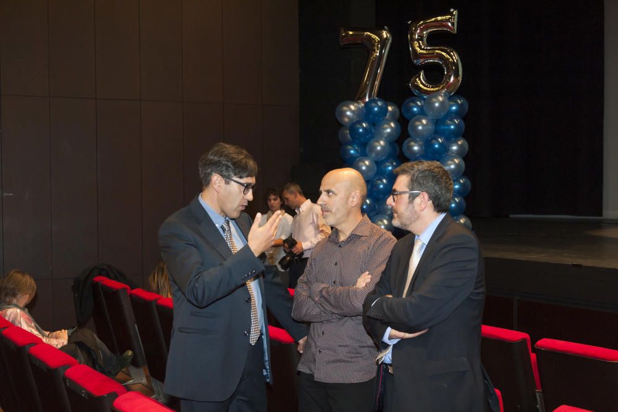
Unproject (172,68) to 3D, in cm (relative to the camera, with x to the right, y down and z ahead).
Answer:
(-150, -151, 711)

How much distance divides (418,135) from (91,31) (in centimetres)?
355

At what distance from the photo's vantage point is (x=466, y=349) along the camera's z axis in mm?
2021

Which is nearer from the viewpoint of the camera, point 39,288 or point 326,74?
point 39,288

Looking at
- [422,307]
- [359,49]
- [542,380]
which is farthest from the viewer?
[359,49]

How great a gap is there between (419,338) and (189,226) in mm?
863

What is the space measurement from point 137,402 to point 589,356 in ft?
5.26

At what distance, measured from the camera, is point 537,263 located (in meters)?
4.43

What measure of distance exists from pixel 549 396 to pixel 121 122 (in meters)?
5.51

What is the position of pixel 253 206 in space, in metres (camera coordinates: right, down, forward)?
(-0.64, 0.00, 7.53)

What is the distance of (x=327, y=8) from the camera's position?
25.6ft

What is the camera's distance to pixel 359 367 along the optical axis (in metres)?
2.41

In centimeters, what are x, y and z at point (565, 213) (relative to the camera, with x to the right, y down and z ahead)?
(380, 11, 959)

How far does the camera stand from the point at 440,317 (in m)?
2.00

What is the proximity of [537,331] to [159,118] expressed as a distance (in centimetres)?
458

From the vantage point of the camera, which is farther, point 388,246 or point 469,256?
point 388,246

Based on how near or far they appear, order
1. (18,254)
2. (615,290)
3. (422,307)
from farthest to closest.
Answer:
(18,254) → (615,290) → (422,307)

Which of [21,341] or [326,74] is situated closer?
[21,341]

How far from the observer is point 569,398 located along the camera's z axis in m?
2.43

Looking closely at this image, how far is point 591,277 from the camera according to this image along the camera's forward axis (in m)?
4.05

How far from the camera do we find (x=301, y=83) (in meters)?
7.97

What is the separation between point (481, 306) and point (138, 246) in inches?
213

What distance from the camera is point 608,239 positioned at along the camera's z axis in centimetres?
625
